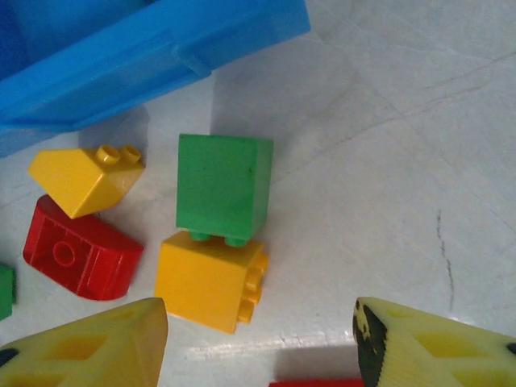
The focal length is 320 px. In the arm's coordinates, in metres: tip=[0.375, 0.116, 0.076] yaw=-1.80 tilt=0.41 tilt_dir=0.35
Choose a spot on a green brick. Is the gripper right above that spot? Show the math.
Green brick: pixel (222, 169)
Spot straight below the gripper: (287, 252)
Error right in the image ≈ -0.021 m
Error up in the image ≈ 0.040 m
Image right, in the arm's axes = (cos(yaw), sin(yaw)) = (cos(-1.80), sin(-1.80)) = (-0.227, -0.974)
Image up, in the arm's axes = (-sin(yaw), cos(yaw)) = (0.974, -0.227)
Move = error right × image right + error up × image up = -0.021 × (-0.227, -0.974) + 0.040 × (0.974, -0.227) = (0.044, 0.011) m
Goal = tip + move = (0.375, 0.116) + (0.044, 0.011) = (0.419, 0.127) m
Length of the move = √(0.044² + 0.011²) = 0.045 m
Lined up (within 0.02 m)? 0.045 ≥ 0.02, so no
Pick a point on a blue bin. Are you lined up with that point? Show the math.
Blue bin: pixel (81, 62)
Spot straight below the gripper: (287, 252)
Error right in the image ≈ -0.059 m
Error up in the image ≈ 0.077 m
Image right, in the arm's axes = (cos(yaw), sin(yaw)) = (cos(-1.80), sin(-1.80)) = (-0.227, -0.974)
Image up, in the arm's axes = (-sin(yaw), cos(yaw)) = (0.974, -0.227)
Move = error right × image right + error up × image up = -0.059 × (-0.227, -0.974) + 0.077 × (0.974, -0.227) = (0.088, 0.040) m
Goal = tip + move = (0.375, 0.116) + (0.088, 0.040) = (0.463, 0.156) m
Length of the move = √(0.088² + 0.040²) = 0.097 m
Lined up (within 0.02 m)? 0.097 ≥ 0.02, so no
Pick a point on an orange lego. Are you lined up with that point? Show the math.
Orange lego: pixel (86, 181)
Spot straight below the gripper: (287, 252)
Error right in the image ≈ -0.083 m
Error up in the image ≈ 0.036 m
Image right, in the arm's axes = (cos(yaw), sin(yaw)) = (cos(-1.80), sin(-1.80)) = (-0.227, -0.974)
Image up, in the arm's axes = (-sin(yaw), cos(yaw)) = (0.974, -0.227)
Move = error right × image right + error up × image up = -0.083 × (-0.227, -0.974) + 0.036 × (0.974, -0.227) = (0.054, 0.073) m
Goal = tip + move = (0.375, 0.116) + (0.054, 0.073) = (0.429, 0.189) m
Length of the move = √(0.054² + 0.073²) = 0.091 m
Lined up (within 0.02 m)? 0.091 ≥ 0.02, so no
